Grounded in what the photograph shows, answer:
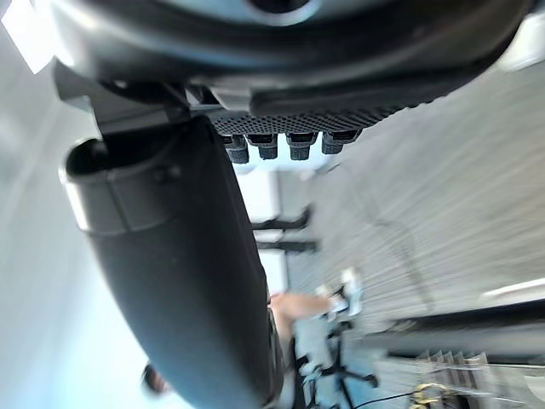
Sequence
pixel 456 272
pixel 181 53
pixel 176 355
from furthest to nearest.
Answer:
pixel 456 272, pixel 176 355, pixel 181 53

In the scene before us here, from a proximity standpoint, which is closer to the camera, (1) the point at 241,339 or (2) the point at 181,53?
(2) the point at 181,53

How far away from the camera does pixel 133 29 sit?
0.135 ft

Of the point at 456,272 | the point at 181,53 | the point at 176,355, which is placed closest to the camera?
the point at 181,53

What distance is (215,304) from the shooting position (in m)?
0.06

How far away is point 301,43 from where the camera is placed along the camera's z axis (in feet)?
0.14

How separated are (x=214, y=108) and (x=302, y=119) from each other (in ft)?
0.09

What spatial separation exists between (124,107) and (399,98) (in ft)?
0.18

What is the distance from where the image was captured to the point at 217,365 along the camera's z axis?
71 millimetres

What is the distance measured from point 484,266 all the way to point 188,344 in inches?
44.24

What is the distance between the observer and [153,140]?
0.171 ft

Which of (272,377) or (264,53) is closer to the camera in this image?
(264,53)

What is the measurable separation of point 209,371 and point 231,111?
70 millimetres

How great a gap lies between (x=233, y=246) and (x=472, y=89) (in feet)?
4.07

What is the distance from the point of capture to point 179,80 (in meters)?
0.05

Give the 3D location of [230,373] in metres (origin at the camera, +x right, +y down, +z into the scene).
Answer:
(-0.013, 0.046, 0.073)

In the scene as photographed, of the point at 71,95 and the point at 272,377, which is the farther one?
the point at 272,377

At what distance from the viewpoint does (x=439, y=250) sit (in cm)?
109.2

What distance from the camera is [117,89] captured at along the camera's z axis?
49 mm

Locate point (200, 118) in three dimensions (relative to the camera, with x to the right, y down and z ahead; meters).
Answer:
(-0.017, -0.021, 0.060)

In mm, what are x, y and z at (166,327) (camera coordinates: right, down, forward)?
(-26, 29, 63)

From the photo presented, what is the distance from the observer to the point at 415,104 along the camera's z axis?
0.188 feet

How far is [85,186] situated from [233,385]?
0.217 feet
